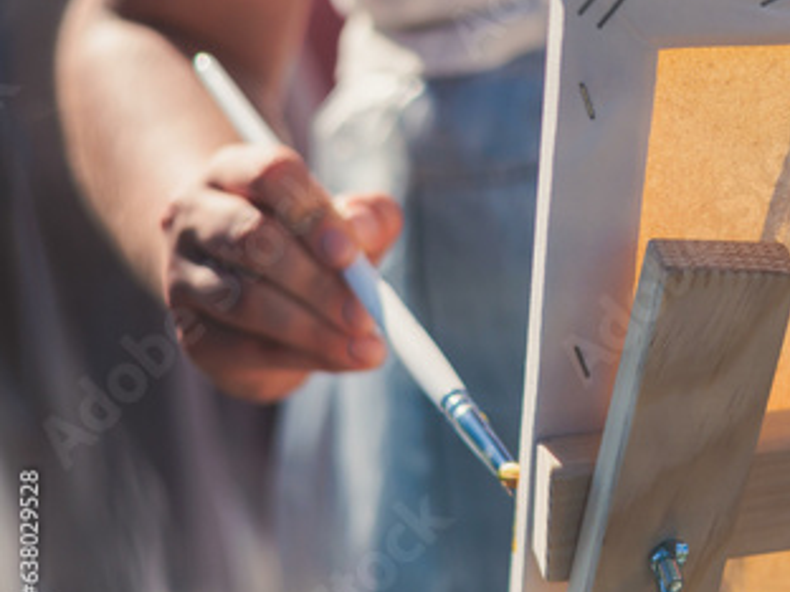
[INFO] the paintbrush ferrule end-to-end length: 4 centimetres
[INFO] the paintbrush ferrule physical width: 1 centimetre
[INFO] the paintbrush span across: 1 centimetre
[INFO] the paintbrush ferrule at (479, 436) ↔ the paintbrush at (381, 302) distance: 9 centimetres
